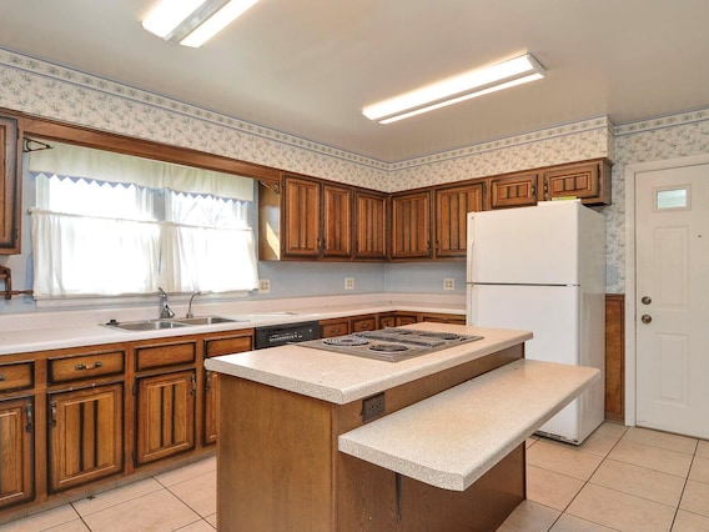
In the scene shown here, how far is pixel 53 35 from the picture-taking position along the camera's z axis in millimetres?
2247

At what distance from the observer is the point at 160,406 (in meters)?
2.61

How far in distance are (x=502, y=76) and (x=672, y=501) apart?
2586 millimetres

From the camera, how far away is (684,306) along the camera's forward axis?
11.4ft

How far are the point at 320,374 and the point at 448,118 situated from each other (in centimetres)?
275

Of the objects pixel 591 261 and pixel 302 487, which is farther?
pixel 591 261

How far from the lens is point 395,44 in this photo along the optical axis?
7.83ft

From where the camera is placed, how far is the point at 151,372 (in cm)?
257

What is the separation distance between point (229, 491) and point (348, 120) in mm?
2838

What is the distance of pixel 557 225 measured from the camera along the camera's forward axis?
10.5 feet

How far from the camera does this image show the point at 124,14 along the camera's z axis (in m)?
2.07

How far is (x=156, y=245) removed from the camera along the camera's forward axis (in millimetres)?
3230

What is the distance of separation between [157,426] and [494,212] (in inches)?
111

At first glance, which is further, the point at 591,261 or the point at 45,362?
the point at 591,261

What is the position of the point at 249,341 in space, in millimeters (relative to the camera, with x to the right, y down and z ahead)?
(-735, 525, 3050)

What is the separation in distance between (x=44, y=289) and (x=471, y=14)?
2841mm

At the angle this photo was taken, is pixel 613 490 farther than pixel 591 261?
No

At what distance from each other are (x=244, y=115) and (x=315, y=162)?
895 mm

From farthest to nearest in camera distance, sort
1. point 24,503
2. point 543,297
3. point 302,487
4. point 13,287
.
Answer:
point 543,297
point 13,287
point 24,503
point 302,487

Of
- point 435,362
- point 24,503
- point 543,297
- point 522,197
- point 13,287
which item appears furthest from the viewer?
point 522,197

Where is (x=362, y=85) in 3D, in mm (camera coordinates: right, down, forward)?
(51, -1186, 2905)

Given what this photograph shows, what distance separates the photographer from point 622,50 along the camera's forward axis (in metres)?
2.49

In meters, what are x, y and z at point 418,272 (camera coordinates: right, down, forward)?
(0.71, 0.08, 4.95)
